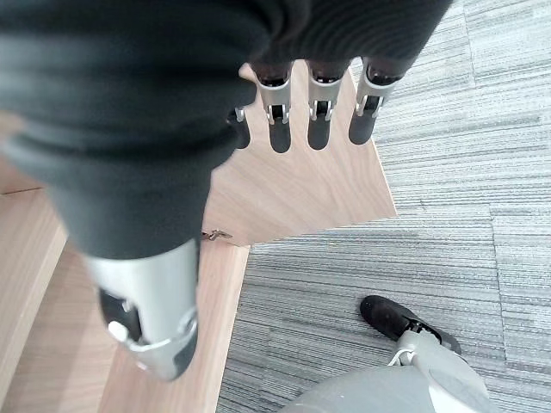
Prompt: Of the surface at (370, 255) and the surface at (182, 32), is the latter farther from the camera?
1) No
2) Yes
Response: 1) No

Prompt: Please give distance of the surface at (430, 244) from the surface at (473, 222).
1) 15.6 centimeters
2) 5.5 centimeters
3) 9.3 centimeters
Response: 3) 9.3 centimeters

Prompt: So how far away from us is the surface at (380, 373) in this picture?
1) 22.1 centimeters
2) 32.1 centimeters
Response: 1) 22.1 centimeters

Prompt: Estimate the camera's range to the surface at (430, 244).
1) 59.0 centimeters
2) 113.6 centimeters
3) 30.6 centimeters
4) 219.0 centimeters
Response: 1) 59.0 centimeters

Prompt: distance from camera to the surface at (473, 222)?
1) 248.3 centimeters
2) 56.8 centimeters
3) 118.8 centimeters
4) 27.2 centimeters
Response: 2) 56.8 centimeters

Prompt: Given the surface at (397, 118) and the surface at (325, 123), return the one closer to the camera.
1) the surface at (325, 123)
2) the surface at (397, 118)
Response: 1) the surface at (325, 123)

